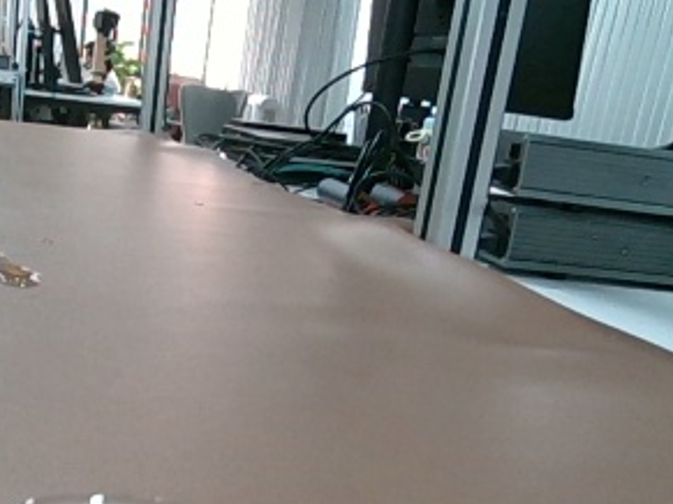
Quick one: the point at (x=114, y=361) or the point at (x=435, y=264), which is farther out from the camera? The point at (x=435, y=264)
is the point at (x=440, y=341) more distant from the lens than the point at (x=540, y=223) No
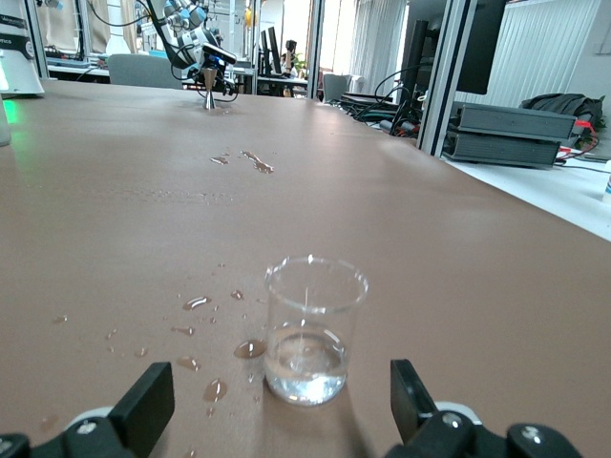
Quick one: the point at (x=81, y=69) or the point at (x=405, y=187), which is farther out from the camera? The point at (x=81, y=69)
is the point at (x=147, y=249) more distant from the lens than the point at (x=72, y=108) No
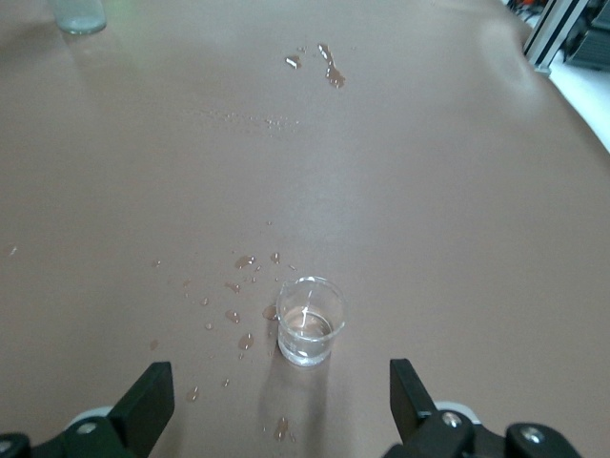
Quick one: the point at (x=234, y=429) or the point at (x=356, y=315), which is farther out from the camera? The point at (x=356, y=315)
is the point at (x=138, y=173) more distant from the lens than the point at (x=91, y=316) Yes
